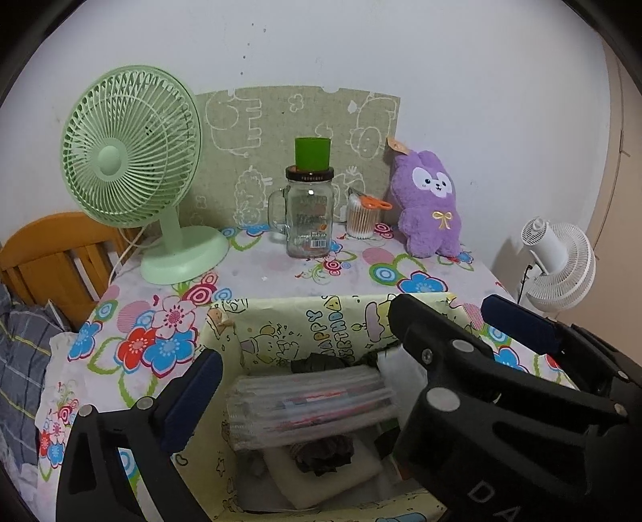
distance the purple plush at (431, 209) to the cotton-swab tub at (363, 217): 5 inches.
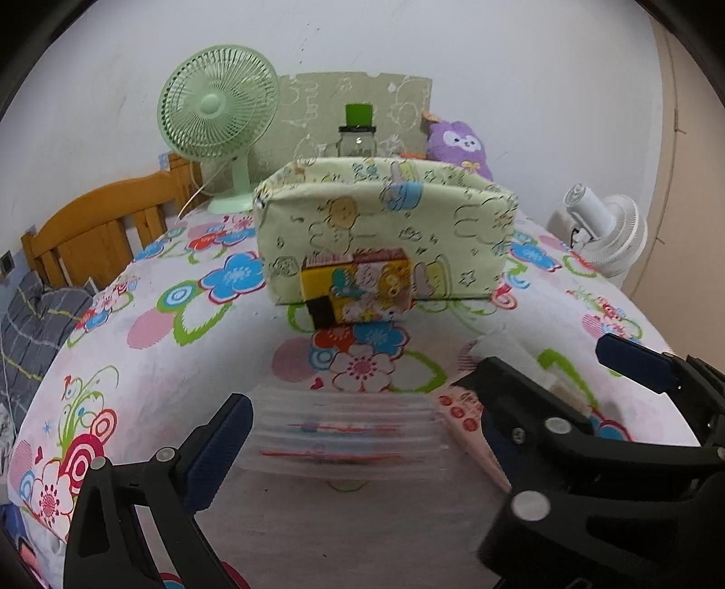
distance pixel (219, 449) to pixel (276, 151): 26 inches.
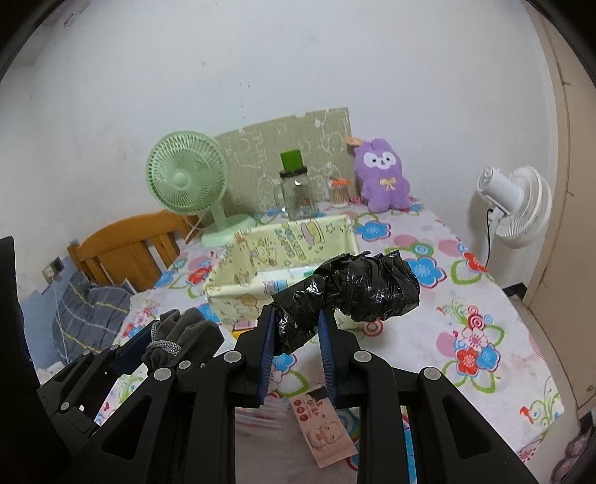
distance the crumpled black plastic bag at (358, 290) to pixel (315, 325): 1 inch.
